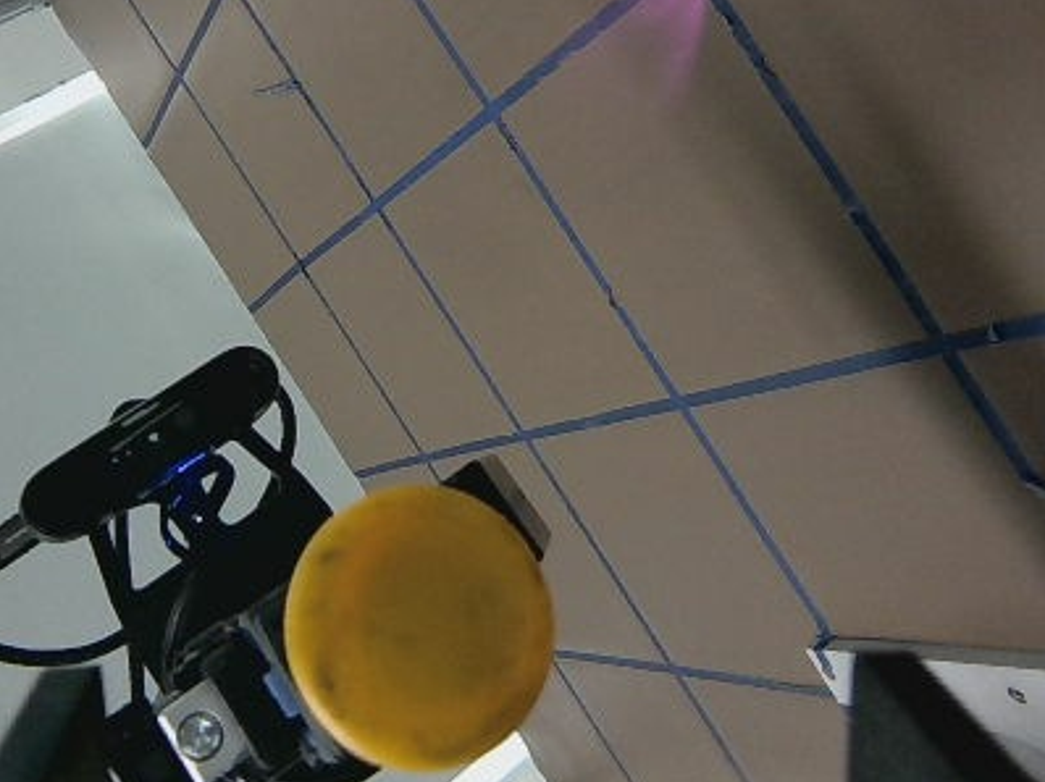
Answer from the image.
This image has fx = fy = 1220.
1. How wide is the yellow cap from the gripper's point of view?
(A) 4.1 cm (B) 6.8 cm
A
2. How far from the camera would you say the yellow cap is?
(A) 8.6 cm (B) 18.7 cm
B
